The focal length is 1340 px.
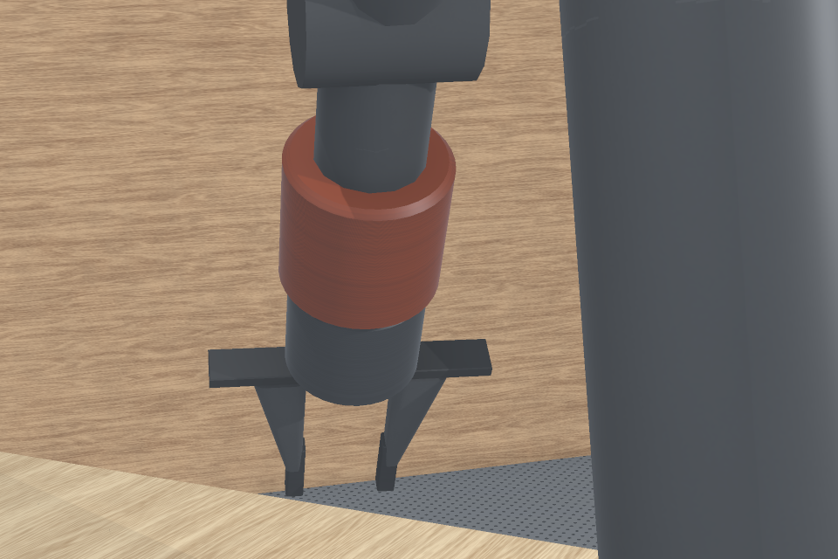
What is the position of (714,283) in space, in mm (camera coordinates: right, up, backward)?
(39, -1, -175)

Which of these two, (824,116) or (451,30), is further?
(451,30)

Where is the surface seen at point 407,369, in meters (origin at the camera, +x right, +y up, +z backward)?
(-0.005, -0.039, -0.584)

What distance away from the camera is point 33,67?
3.296 m

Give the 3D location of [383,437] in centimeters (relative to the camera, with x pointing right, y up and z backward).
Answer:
(-1.7, -7.7, -65.4)

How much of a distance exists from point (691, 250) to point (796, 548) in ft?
0.135

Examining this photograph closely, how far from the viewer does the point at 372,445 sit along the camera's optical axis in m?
3.677

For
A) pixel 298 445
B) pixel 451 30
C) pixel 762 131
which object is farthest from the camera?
pixel 298 445

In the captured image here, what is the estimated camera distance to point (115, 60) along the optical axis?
333.9 cm

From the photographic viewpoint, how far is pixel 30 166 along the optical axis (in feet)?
10.942

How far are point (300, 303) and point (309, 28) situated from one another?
140 millimetres

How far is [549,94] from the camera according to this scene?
3.621 m

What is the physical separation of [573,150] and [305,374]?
15.65 inches

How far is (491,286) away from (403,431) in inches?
119.97

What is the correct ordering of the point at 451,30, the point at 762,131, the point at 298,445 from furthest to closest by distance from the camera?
the point at 298,445, the point at 451,30, the point at 762,131

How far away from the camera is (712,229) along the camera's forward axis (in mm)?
175

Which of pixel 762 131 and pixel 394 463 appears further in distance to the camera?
pixel 394 463

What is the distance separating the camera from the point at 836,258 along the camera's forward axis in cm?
17.6

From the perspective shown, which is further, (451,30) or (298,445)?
(298,445)

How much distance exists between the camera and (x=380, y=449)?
65.9cm

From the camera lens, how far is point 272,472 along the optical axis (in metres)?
3.623

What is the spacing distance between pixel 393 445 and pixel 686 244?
48.1cm

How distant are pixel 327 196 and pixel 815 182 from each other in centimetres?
33.8
